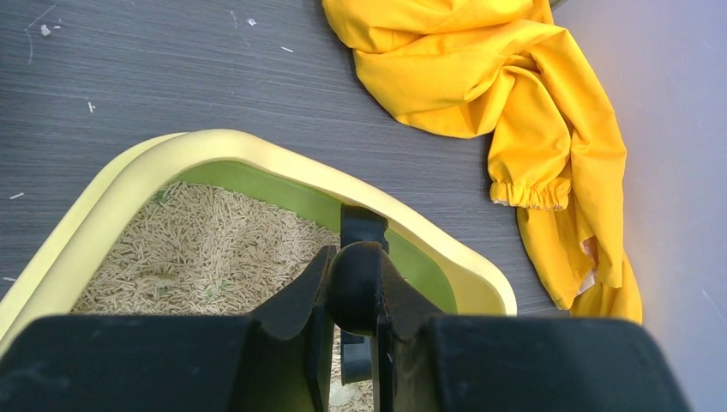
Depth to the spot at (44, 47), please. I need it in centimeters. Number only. 28.0
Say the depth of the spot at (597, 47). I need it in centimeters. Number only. 47.2
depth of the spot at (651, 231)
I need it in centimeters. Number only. 41.9
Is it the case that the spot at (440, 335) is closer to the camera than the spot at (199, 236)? Yes
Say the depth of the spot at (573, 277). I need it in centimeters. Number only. 44.5
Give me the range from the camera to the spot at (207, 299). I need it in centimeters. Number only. 27.0
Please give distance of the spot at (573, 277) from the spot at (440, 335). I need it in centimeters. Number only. 48.7
